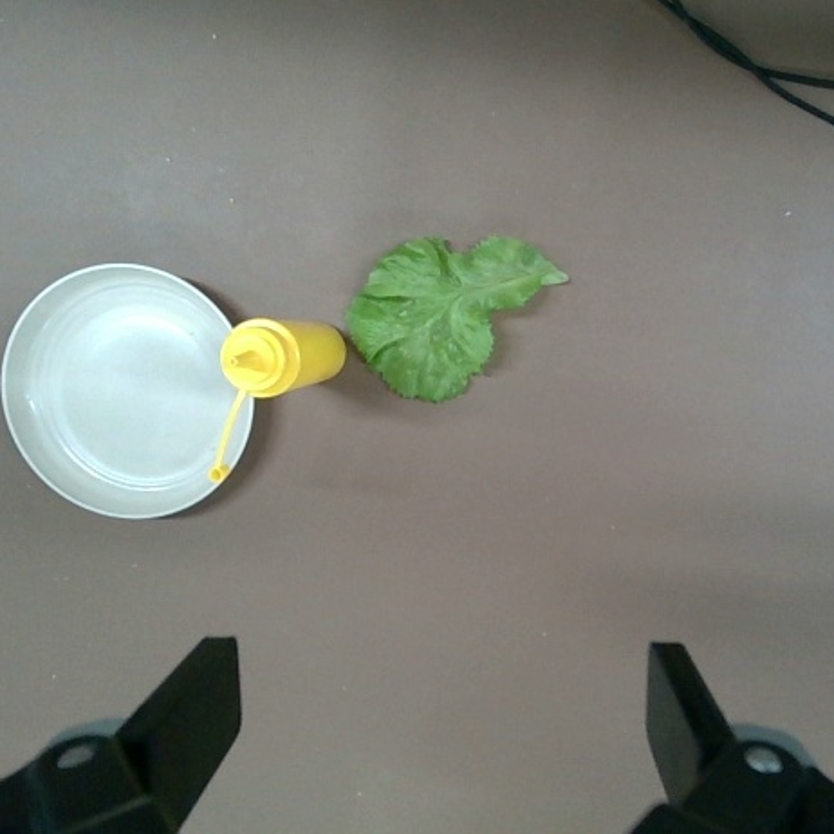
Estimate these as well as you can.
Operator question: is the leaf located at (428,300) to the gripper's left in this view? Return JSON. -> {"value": true}
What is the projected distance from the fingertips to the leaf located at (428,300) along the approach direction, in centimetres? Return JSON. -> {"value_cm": 38.4}
